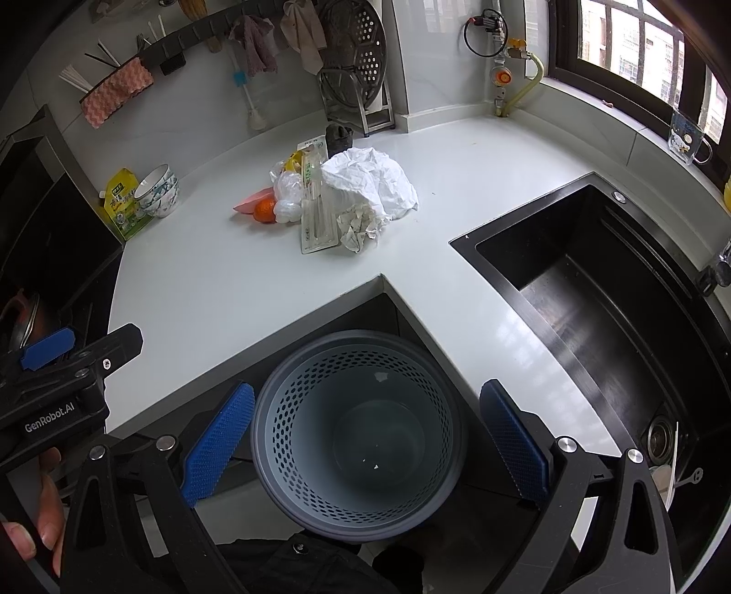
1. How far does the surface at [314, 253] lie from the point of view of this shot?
Roughly 14.3 in.
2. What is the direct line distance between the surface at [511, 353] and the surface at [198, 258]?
18.8 in or so.
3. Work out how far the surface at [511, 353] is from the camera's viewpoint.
The depth is 9.8 in.
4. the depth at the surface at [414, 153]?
The surface at [414, 153] sits about 18.6 in away.
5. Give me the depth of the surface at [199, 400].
Looks like 13.4 in.
